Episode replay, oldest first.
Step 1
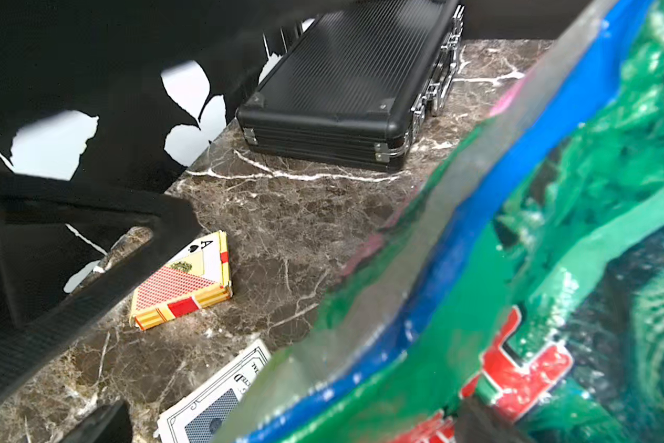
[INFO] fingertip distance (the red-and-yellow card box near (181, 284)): 10.3 in
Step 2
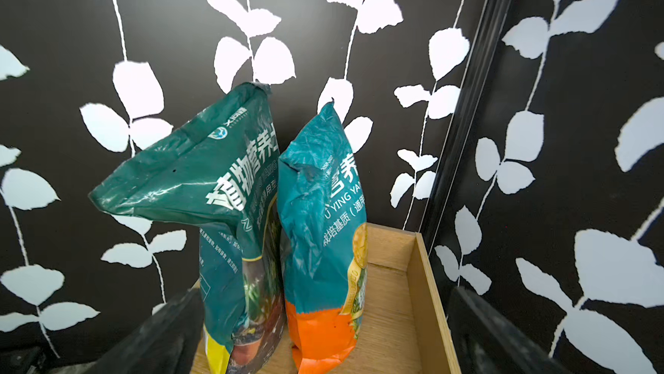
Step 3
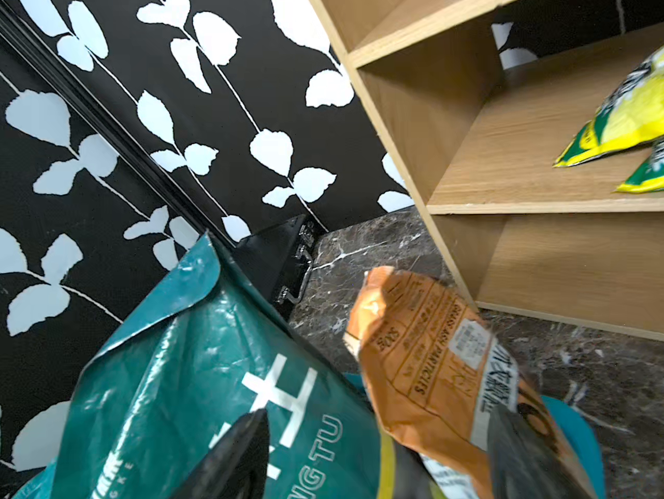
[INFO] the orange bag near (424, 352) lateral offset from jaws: 1.0 in to the right
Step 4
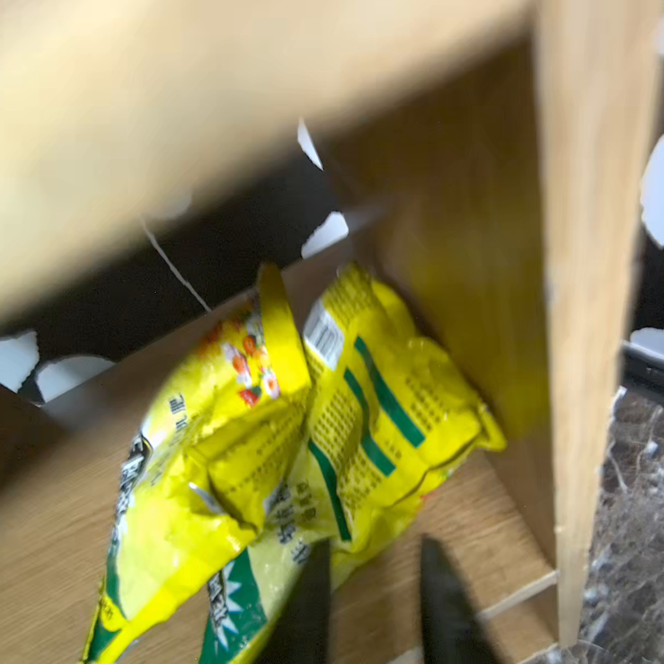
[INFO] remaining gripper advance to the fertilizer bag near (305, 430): 1.9 in
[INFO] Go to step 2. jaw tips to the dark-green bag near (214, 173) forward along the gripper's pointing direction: 4.7 in
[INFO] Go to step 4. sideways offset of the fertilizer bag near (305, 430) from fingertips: 1.0 in to the left
